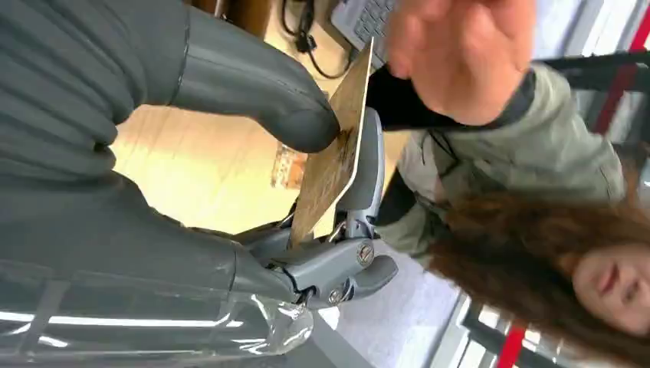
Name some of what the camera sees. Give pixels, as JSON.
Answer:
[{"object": "tan card", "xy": [331, 157]}]

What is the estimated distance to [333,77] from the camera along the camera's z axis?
1.423 feet
